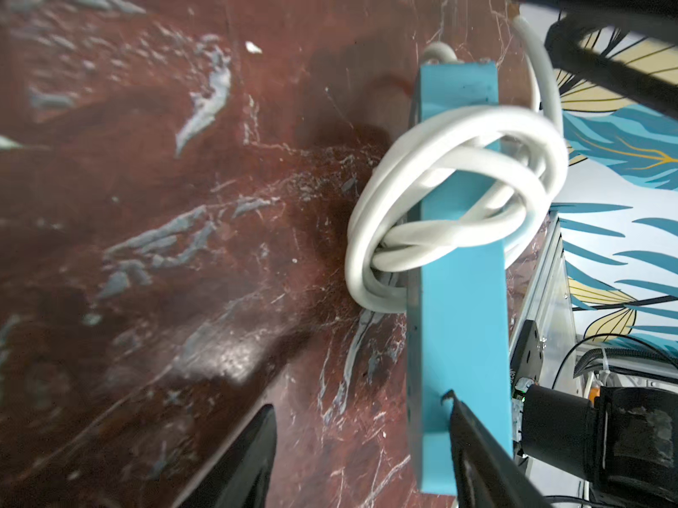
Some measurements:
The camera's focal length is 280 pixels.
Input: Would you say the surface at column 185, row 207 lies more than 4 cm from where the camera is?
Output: yep
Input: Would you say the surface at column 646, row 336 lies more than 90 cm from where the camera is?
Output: nope
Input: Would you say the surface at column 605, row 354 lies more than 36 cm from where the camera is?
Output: yep
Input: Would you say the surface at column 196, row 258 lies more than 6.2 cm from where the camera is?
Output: yep
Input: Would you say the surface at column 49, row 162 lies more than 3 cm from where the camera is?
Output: yep
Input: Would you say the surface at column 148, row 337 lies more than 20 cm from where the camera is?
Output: nope
